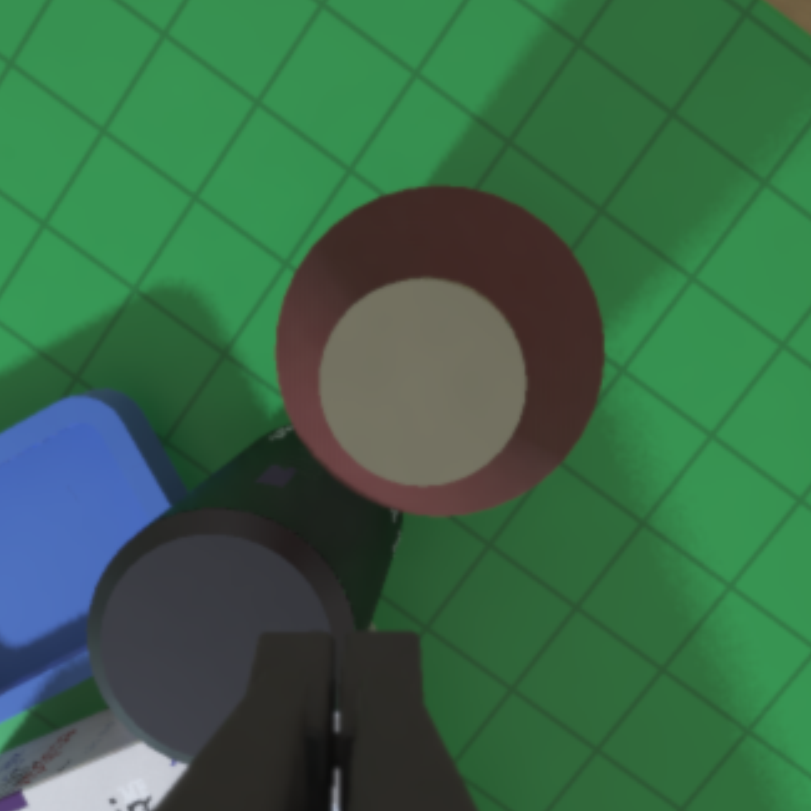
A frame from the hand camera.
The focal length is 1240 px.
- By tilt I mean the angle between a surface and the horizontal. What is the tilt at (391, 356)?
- 0 degrees.
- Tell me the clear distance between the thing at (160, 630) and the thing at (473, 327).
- 0.5 in.
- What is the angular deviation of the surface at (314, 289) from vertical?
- 27 degrees.
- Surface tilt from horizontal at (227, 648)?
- 0 degrees.
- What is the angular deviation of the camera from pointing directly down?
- 8 degrees.
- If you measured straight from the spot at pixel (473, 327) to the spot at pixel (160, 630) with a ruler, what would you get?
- 3.8 in.
